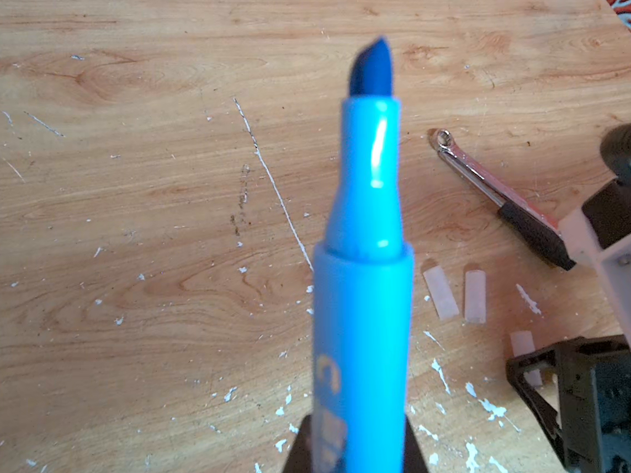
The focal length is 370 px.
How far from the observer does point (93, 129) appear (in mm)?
292

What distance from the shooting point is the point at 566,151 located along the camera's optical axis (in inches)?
14.53

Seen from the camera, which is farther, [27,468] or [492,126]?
[492,126]

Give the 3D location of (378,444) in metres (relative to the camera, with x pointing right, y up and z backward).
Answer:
(0.011, -0.031, -0.061)

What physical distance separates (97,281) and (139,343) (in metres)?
0.05

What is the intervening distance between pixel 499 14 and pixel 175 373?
0.51 m

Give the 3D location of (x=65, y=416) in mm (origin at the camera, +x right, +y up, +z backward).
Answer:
(-137, -93, -223)

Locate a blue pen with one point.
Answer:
[362,304]

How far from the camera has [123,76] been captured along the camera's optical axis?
0.32 m

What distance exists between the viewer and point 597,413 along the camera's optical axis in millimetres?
166

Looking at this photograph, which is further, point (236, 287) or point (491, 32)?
point (491, 32)

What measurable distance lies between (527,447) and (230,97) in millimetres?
340

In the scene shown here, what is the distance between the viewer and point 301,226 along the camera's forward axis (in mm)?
290

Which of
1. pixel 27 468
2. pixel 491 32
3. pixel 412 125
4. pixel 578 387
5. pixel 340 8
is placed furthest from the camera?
pixel 491 32

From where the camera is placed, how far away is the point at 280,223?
0.944 feet

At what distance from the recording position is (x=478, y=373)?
267 millimetres

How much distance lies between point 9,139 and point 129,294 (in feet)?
0.46

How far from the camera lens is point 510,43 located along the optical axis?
42.3 centimetres
